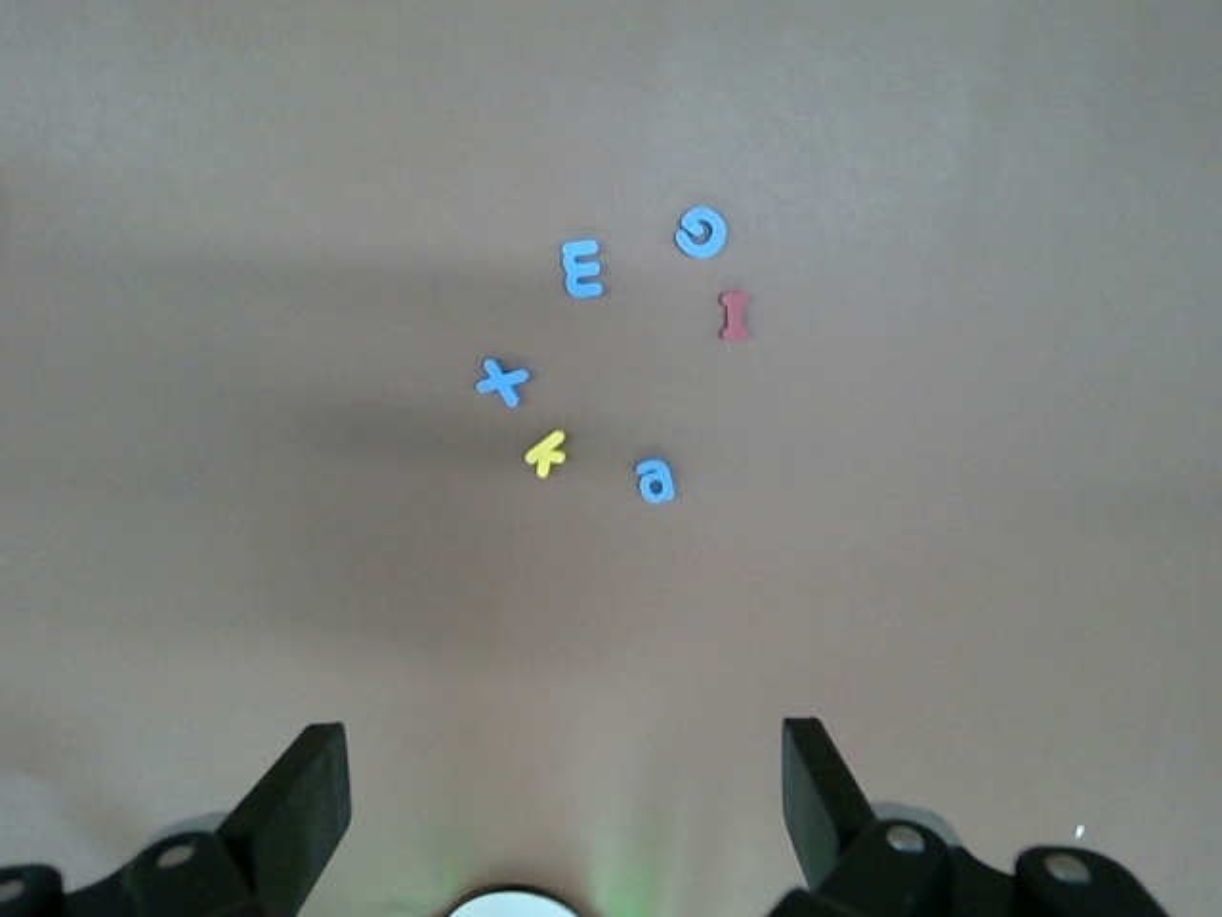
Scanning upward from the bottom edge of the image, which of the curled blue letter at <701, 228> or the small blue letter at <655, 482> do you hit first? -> the small blue letter
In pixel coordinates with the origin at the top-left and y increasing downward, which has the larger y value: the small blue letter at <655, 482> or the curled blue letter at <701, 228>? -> the small blue letter
